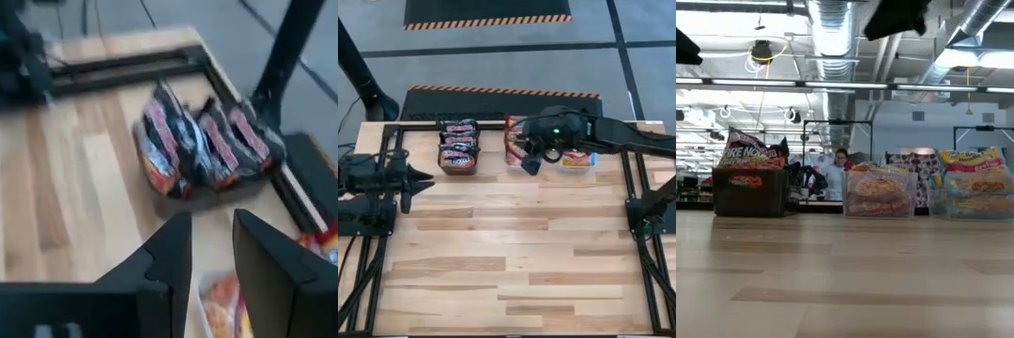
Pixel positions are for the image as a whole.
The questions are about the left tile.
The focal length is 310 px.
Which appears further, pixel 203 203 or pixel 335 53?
pixel 335 53

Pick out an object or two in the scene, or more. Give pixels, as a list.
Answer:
- black post (289, 47)

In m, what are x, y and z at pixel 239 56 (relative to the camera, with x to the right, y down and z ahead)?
(0.499, -0.787, 2.107)

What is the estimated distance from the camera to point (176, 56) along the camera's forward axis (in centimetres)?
62.6

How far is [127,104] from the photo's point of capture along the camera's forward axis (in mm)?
566

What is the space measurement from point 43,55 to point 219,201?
15.51 inches

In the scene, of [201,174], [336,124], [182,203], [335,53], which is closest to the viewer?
[201,174]

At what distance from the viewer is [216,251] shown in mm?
416

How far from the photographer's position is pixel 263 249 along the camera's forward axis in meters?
0.08

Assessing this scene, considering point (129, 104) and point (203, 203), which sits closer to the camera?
point (203, 203)

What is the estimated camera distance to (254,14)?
8.079 feet

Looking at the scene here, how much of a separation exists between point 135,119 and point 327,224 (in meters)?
0.35

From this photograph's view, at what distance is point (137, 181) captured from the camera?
47.2cm

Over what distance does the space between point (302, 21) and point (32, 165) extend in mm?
1303

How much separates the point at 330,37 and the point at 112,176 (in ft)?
8.49

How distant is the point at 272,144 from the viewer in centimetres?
41.3

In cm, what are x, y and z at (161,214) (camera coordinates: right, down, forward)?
(-1.0, 6.6, 44.3)

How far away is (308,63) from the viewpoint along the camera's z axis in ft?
7.02
